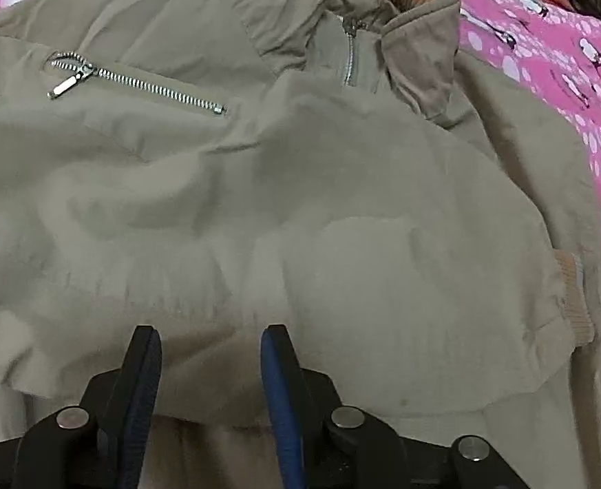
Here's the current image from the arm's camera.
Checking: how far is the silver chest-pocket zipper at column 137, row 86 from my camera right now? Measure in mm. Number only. 193
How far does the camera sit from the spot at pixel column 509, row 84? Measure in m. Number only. 0.253
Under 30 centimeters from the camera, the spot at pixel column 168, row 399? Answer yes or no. Yes
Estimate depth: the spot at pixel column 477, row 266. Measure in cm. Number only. 19.9
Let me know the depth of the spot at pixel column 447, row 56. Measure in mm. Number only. 215
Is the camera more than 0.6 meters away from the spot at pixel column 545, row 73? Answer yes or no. No
